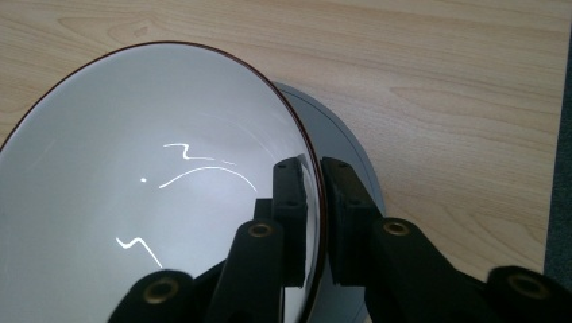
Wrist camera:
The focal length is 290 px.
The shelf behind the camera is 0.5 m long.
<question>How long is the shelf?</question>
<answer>The shelf is 0.5 m long.</answer>
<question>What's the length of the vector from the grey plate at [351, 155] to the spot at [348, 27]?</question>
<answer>Approximately 3.0 inches.</answer>
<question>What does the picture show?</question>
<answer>A black gripper holds the edge of a white bowl with a dark rim, above a round grey object on a light wooden table.</answer>
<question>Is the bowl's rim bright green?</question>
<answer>No, it's dark brown.</answer>
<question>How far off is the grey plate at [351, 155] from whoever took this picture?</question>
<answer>Approximately 5.7 inches.</answer>
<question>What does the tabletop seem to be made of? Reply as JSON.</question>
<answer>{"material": "wood"}</answer>
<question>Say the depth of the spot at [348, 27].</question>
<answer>Approximately 6.5 inches.</answer>
